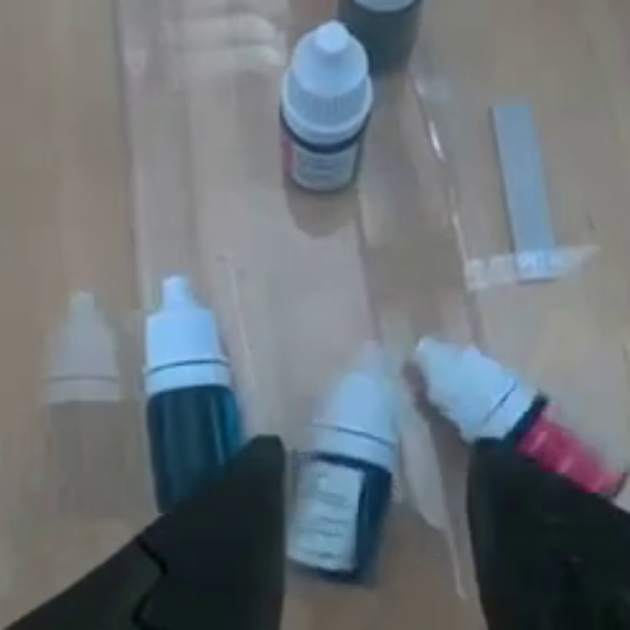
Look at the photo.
[request] Tell me the width of the white cap located at (186, 361) in the real world.
[reply] 1.4 cm
[request] Find the depth of the bottle located at (481, 395).
(1) 8.8 cm (2) 4.7 cm (3) 16.4 cm
[reply] (3)
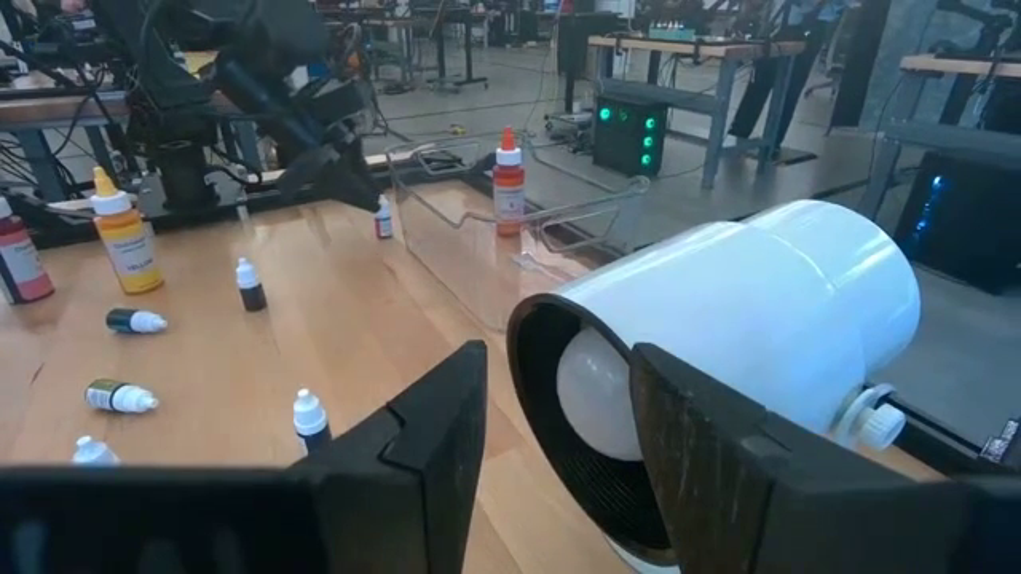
[request] Find the depth of the white cylinder located at (774, 297).
(1) 2.3 cm (2) 4.5 cm (3) 9.0 cm (4) 17.9 cm
[reply] (4)
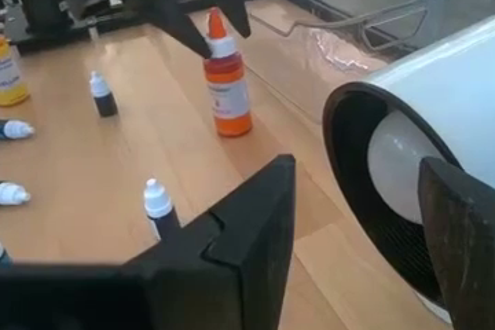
[request] Find the depth of the orange bottle located at (226, 69).
(1) 18.7 cm (2) 38.6 cm (3) 79.9 cm (4) 9.0 cm
[reply] (2)
